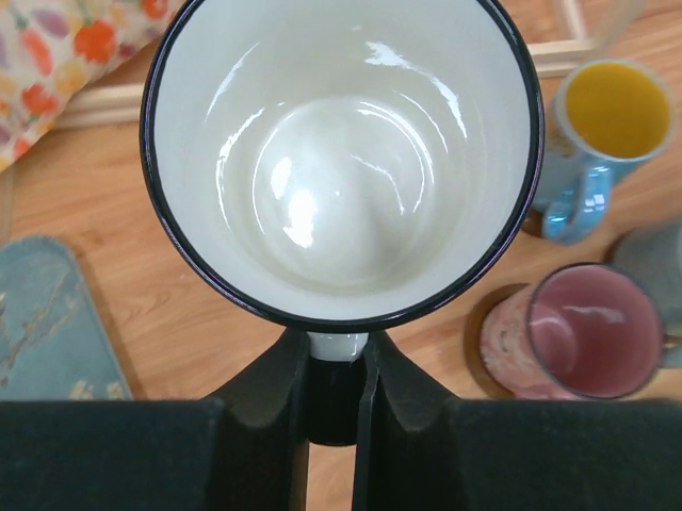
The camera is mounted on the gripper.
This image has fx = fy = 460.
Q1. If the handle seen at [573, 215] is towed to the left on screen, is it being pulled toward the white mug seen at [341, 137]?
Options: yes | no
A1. yes

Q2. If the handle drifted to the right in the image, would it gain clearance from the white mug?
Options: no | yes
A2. yes

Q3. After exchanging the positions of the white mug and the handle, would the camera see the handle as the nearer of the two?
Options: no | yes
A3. yes

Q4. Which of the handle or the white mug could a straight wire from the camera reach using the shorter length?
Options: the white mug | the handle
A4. the white mug

